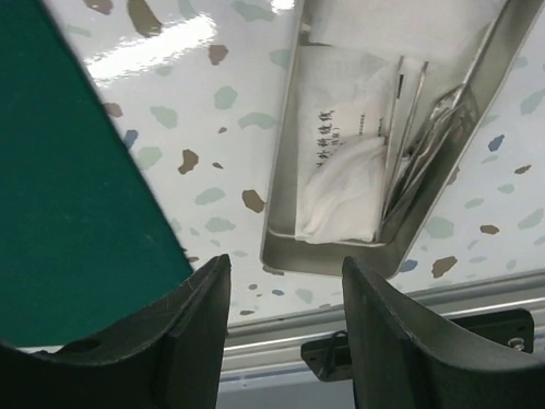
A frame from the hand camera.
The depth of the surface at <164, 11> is 19.0 centimetres.
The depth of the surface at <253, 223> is 28.6 centimetres.
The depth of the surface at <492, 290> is 32.7 centimetres.
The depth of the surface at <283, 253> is 28.0 centimetres.
